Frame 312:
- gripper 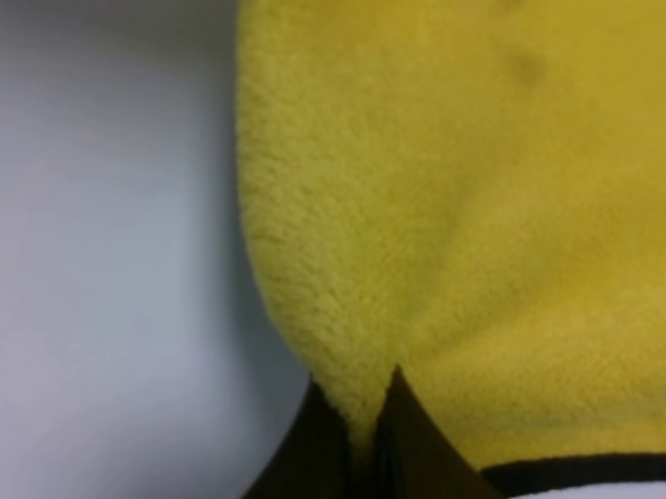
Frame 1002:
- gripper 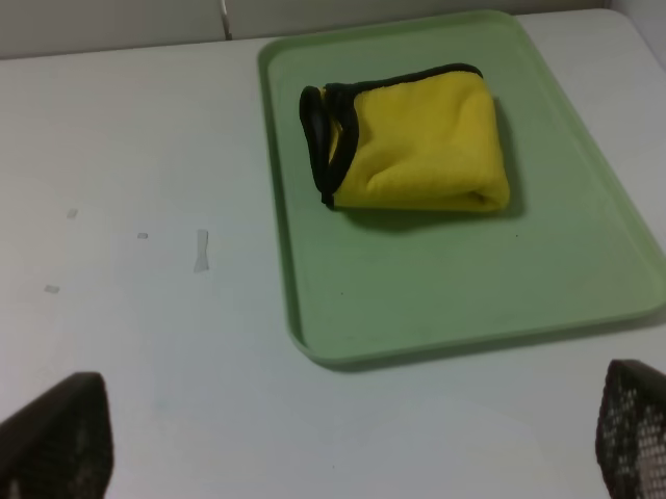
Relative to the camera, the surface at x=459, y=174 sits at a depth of 18.3 inches.
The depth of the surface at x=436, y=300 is 17.7 inches.
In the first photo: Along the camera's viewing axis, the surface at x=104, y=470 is 6.9 inches out.
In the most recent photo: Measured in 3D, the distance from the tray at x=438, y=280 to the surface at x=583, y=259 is 4.3 inches.
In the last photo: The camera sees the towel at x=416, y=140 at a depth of 19.4 inches.
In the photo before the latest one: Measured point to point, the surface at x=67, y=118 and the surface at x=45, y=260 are 1.4 inches apart.
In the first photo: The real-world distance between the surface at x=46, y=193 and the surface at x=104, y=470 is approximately 3.0 inches.
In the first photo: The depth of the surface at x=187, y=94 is 6.0 inches.
